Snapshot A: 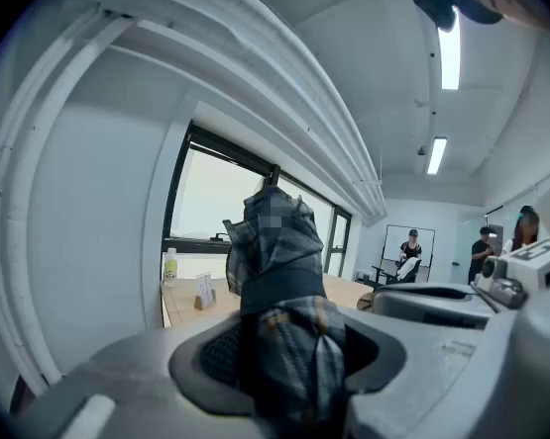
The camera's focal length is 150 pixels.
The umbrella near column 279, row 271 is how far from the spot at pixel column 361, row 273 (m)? 3.72 m.
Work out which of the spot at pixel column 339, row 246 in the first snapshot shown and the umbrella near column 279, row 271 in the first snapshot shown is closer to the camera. The umbrella near column 279, row 271 in the first snapshot shown.
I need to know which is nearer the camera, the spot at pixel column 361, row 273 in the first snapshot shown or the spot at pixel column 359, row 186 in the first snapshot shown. The spot at pixel column 359, row 186 in the first snapshot shown.
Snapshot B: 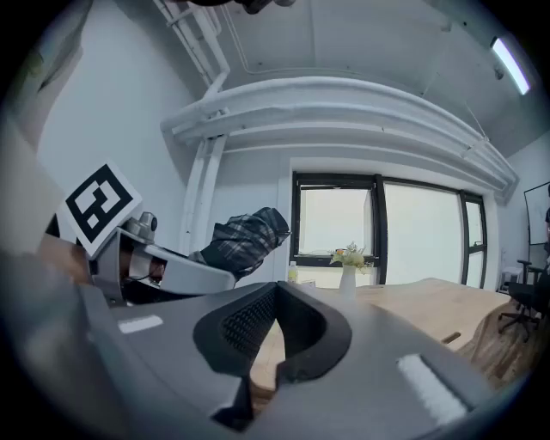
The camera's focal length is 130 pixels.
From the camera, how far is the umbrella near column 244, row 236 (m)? 0.17 m.
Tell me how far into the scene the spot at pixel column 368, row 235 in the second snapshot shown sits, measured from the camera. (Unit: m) 1.15 m.
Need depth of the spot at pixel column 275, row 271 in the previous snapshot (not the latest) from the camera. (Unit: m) 0.08 m.
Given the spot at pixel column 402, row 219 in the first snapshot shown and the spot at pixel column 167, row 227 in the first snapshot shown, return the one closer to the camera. The spot at pixel column 167, row 227 in the first snapshot shown.
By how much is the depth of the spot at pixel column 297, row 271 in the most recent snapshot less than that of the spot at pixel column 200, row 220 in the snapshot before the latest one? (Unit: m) 0.26 m.
